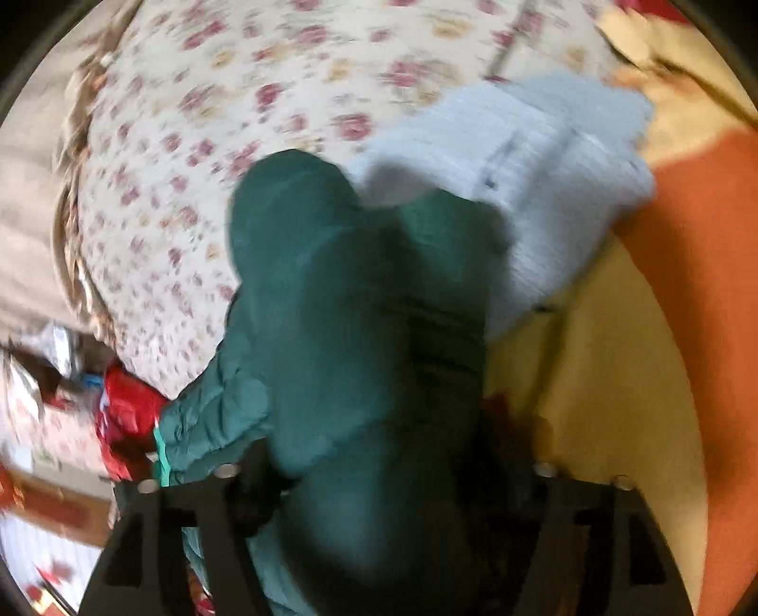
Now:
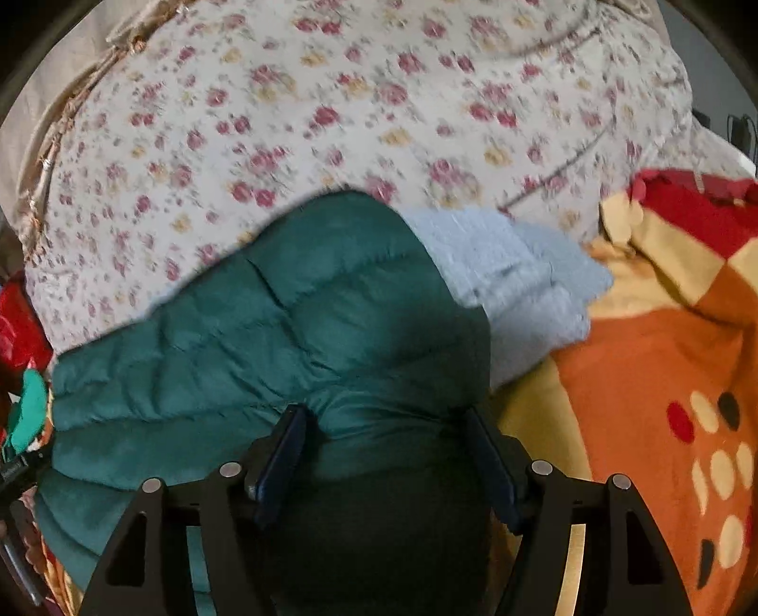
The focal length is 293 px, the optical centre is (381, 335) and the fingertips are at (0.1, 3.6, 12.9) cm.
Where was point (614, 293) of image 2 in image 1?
[665, 124]
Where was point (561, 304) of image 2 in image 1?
[595, 156]
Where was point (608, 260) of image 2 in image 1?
[641, 86]
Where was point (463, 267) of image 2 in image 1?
[461, 161]
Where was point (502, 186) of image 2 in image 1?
[474, 54]
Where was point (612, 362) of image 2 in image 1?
[696, 220]
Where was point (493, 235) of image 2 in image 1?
[486, 110]
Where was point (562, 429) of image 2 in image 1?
[646, 328]
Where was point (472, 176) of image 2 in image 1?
[436, 62]
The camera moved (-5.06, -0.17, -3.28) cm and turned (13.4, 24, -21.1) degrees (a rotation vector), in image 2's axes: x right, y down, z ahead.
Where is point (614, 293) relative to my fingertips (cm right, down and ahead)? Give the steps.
In image 1: (665, 124)
Lens distortion: too large to triangulate
Depth by eye ≈ 20.3 cm
Right of the camera ≈ 21.2 cm
Down from the camera ≈ -3.9 cm
Offset = (right, down, depth) - fingertips = (21.2, -3.9, 20.3) - (0.1, 3.6, 12.9) = (21.1, -7.5, 7.4) cm
Between the fingers? no
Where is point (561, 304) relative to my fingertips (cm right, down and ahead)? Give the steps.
In image 1: (595, 156)
Lens distortion: too large to triangulate
Depth by eye ≈ 16.7 cm
Right of the camera ≈ 11.9 cm
Down from the camera ≈ -2.1 cm
Offset = (right, down, depth) - fingertips = (11.9, -2.1, 16.7) - (0.1, 3.6, 12.9) = (11.8, -5.7, 3.8) cm
Between the fingers? no
